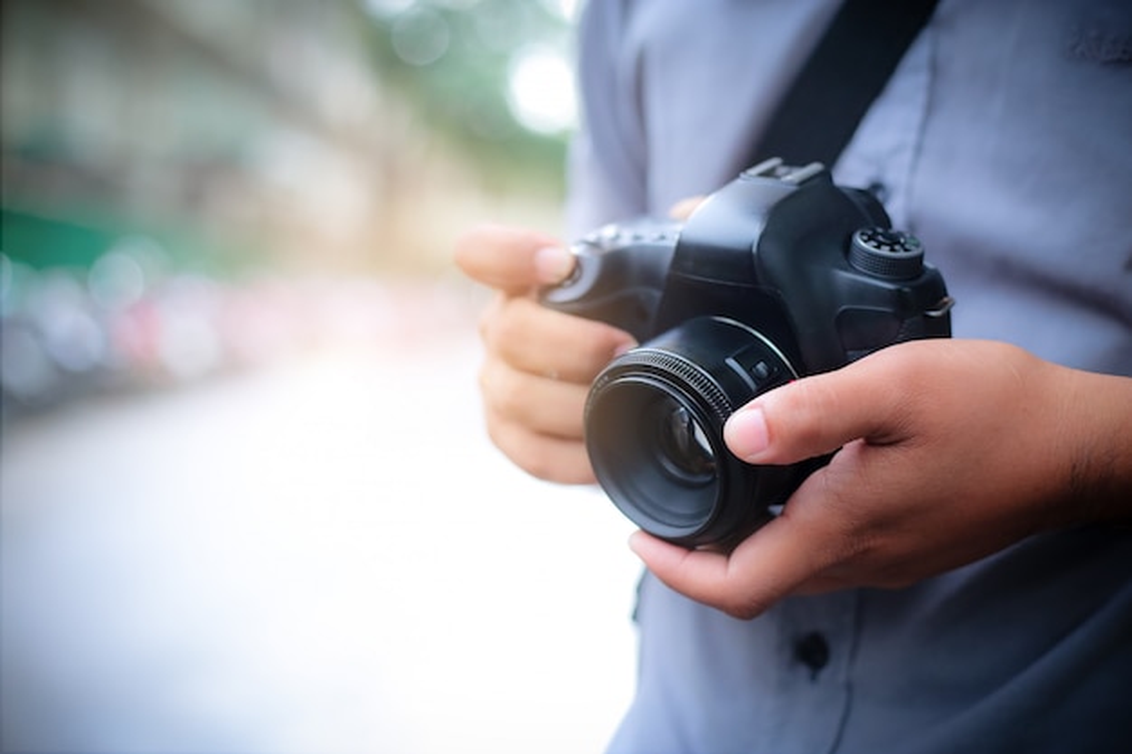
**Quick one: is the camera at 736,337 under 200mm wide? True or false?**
true

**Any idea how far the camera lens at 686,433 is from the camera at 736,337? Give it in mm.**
44mm

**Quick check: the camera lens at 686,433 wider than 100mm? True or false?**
false

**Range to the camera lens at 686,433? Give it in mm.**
391mm

